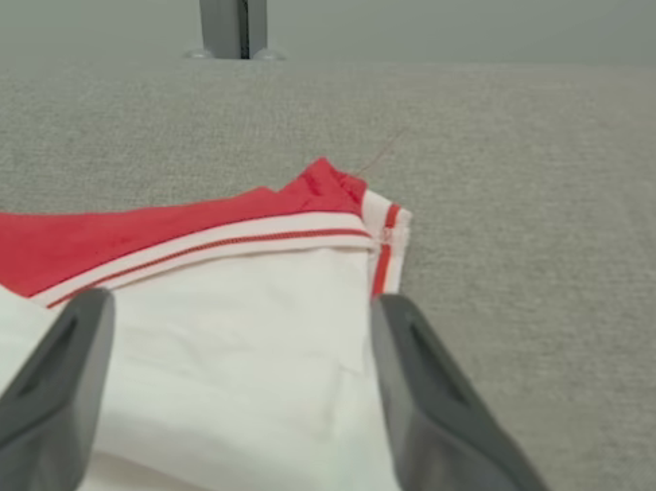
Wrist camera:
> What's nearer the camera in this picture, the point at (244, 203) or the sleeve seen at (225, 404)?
I'd say the sleeve seen at (225, 404).
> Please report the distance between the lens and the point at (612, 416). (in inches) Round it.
I'd estimate 7 in.
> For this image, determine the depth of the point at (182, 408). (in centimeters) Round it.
I'd say 13 cm.
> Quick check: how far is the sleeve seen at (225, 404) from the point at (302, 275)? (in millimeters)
About 54 mm, straight-line.
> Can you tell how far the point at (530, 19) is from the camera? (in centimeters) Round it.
Looks like 62 cm.
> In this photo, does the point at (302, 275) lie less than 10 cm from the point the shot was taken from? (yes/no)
no
